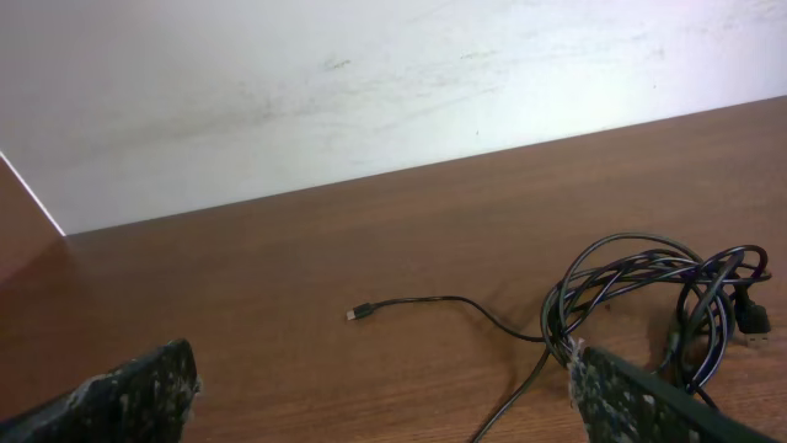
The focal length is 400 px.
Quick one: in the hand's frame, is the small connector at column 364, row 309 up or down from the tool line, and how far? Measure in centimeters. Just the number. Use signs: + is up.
-15.6

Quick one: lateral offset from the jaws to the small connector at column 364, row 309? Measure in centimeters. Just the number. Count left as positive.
2.7

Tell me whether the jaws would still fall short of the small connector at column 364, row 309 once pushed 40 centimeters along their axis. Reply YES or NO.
NO

